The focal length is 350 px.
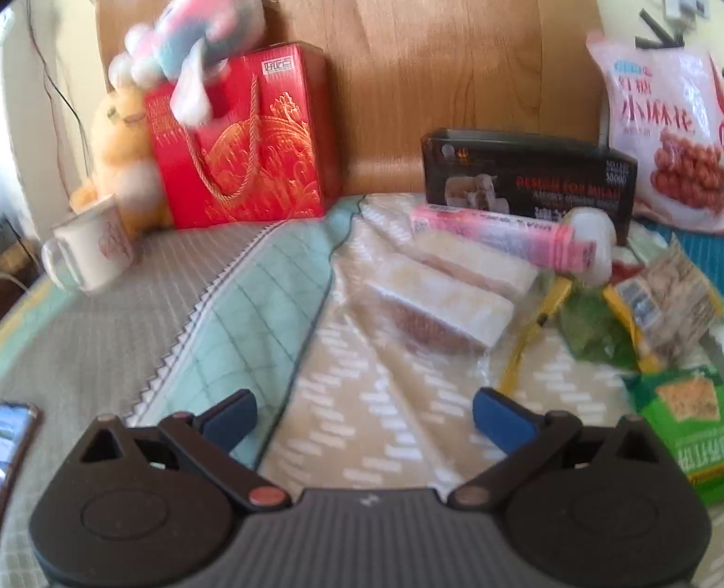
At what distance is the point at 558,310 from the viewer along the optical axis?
0.18 m

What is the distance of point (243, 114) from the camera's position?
31.8 cm

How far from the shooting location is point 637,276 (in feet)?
0.48

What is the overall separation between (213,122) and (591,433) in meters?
0.41

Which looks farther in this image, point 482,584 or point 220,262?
point 220,262

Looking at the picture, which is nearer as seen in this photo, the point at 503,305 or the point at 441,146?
the point at 503,305

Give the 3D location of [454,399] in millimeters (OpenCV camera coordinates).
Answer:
(43, 48, 150)

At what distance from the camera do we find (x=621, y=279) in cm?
19.7

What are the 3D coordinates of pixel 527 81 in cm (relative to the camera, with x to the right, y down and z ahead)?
(20.1, -26.6, 33.5)

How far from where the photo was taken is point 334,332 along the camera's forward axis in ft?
0.66

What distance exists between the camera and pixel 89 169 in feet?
1.19

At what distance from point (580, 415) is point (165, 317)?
269 mm

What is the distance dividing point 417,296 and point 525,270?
0.06m

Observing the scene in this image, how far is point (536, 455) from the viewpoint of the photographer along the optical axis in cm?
6.7

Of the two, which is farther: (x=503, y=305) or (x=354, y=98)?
(x=354, y=98)

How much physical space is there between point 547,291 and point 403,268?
8.6cm

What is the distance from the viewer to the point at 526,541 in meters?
0.04
